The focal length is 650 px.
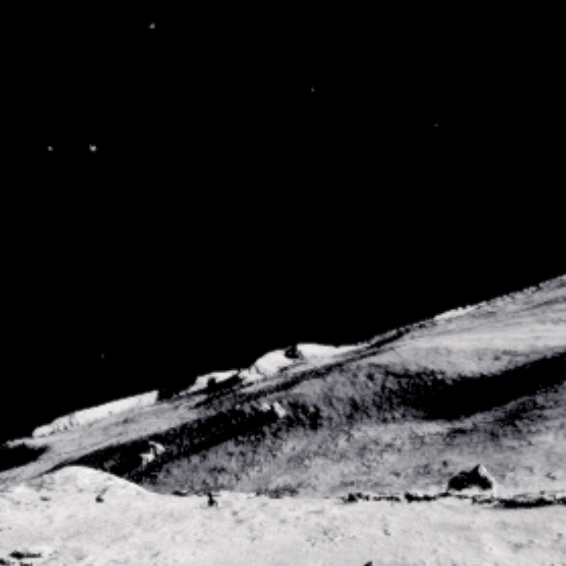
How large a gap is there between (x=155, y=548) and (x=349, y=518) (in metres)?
7.24

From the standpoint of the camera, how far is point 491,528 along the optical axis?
20276mm

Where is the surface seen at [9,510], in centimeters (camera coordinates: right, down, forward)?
(-1251, 1097, 3321)

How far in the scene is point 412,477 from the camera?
62665mm

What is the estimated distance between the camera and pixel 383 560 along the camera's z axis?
59.1 ft

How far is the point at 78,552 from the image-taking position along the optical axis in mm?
22172

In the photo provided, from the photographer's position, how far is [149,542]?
23.6 metres

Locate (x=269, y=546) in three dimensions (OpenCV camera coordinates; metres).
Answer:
(-0.30, 8.80, 21.39)

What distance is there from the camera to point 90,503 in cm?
3624

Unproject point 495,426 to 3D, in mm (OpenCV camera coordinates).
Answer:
(25351, 17208, 72734)

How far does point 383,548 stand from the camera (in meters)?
19.4

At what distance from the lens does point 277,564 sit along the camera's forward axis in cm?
1887

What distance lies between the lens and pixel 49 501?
1481 inches

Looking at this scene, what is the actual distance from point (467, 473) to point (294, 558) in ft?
78.3
